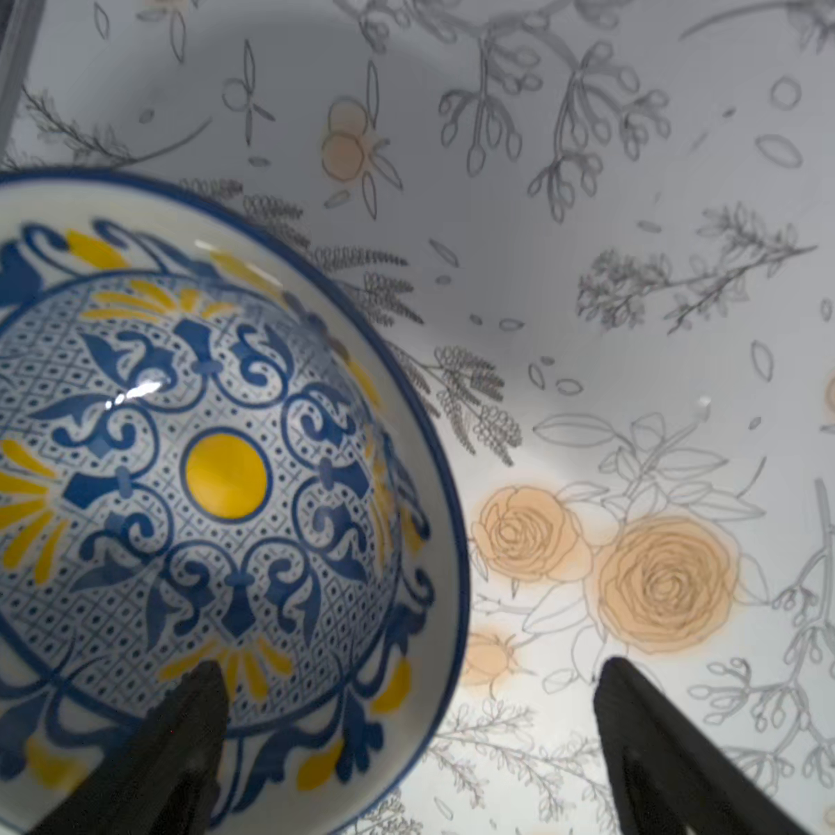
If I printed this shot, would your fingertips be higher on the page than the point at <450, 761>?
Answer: Yes.
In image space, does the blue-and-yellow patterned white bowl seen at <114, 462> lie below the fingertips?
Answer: No.
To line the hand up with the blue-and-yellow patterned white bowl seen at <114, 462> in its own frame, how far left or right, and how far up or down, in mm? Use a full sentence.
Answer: The alignment correction needed for the blue-and-yellow patterned white bowl seen at <114, 462> in gripper coordinates is 77 millimeters left and 22 millimeters up.
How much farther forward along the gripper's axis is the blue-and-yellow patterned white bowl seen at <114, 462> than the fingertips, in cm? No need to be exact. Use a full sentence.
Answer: The axial distance from the jaws to the blue-and-yellow patterned white bowl seen at <114, 462> is 4 centimeters.
